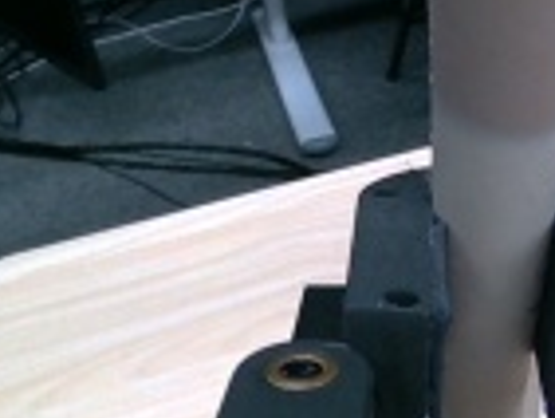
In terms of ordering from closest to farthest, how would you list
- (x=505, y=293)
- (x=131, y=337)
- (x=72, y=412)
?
1. (x=505, y=293)
2. (x=72, y=412)
3. (x=131, y=337)

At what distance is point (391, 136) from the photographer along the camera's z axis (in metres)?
1.594

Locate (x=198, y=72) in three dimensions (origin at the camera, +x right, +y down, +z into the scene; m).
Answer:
(-0.153, -0.280, 1.836)

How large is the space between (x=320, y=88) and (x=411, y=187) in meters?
1.660

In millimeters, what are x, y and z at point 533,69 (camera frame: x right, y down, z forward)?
(24, -13, 77)

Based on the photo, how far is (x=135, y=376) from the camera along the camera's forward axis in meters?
0.438

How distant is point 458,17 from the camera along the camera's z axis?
0.251 ft

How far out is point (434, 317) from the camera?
7.7 cm

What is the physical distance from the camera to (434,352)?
0.078m

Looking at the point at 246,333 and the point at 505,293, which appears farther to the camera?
the point at 246,333

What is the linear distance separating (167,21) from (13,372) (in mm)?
1634

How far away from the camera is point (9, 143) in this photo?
5.588 feet

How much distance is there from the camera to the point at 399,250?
8.8cm

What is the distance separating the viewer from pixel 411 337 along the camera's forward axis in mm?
77

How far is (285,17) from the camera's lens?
5.910 ft

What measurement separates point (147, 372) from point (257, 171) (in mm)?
1134

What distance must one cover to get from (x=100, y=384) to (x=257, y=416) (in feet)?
1.260

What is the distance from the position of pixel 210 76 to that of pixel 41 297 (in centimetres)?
136.9

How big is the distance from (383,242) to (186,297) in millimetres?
390

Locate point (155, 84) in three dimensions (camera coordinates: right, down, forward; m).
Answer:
(-0.238, -0.251, 1.823)

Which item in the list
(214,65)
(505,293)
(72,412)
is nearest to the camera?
(505,293)
